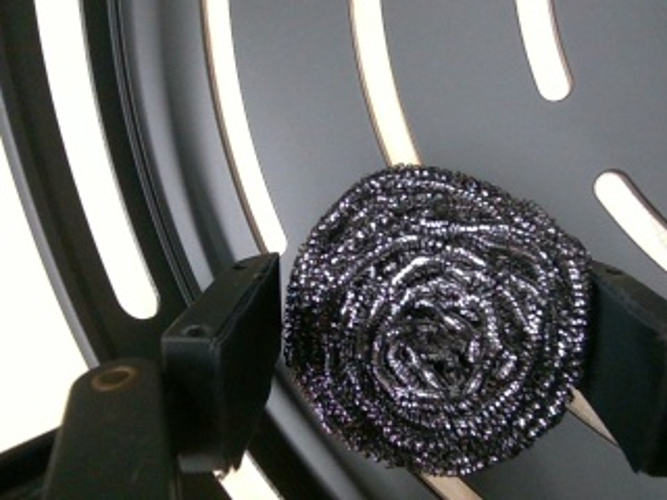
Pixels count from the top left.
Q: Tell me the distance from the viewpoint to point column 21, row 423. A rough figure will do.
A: 0.15 m
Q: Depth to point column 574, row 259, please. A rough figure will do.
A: 0.07 m
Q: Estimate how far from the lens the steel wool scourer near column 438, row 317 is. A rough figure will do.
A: 0.07 m
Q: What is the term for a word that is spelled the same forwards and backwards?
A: Such a word is called a palindrome.
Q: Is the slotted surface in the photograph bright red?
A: No, the slotted surface is dark grey.
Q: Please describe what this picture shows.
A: The picture shows a shiny metallic scouring pad positioned between two black gripper fingers, with a dark slotted surface behind it.
